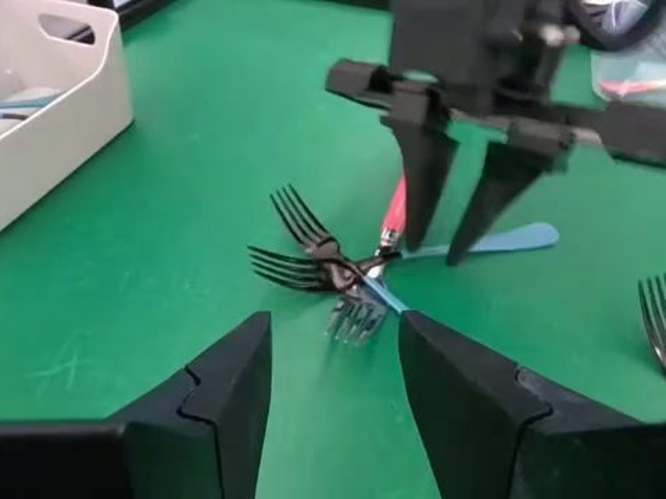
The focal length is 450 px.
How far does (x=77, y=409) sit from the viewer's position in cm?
20.4

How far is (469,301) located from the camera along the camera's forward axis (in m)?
0.27

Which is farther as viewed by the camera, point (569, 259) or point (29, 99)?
point (29, 99)

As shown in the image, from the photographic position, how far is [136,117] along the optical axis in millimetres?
376

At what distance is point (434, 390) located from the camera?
87 millimetres

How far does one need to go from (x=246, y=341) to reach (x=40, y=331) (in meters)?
0.20

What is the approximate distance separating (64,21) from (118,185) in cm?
17.5

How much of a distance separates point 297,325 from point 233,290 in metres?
0.04

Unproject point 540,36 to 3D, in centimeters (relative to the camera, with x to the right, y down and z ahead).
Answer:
(9.1, -9.4, 20.5)

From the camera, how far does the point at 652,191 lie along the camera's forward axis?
1.124 ft

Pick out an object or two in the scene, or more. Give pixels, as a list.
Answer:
- red handle [394, 209]

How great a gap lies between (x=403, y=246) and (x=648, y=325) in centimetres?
13.8

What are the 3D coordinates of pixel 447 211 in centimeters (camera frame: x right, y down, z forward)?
(7.8, -2.6, 31.5)

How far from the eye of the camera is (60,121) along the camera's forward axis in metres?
0.29

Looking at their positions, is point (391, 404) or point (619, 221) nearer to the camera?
point (391, 404)

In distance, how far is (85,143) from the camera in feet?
1.05

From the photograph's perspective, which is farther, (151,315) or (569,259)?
(569,259)

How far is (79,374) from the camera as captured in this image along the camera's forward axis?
0.709 ft
